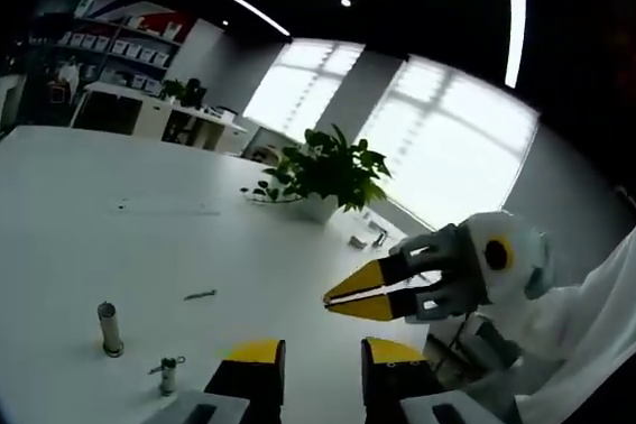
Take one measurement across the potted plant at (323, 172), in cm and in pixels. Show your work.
True span ≈ 38.5 cm
Edge pixels: (284, 158), (384, 194)
Apparent span = √((384 − 284)² + (194 − 158)²) = 106 px
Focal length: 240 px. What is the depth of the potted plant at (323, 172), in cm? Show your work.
Distance = focal length × true span / apparent span = 240 × 38.5 / 106 = 87.2 cm
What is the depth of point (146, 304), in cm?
23.6
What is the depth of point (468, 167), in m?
2.007
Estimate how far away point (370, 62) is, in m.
2.444
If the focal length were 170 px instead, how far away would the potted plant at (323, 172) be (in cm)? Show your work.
Distance = focal length × true span / apparent span = 170 × 38.5 / 106 = 61.7 cm
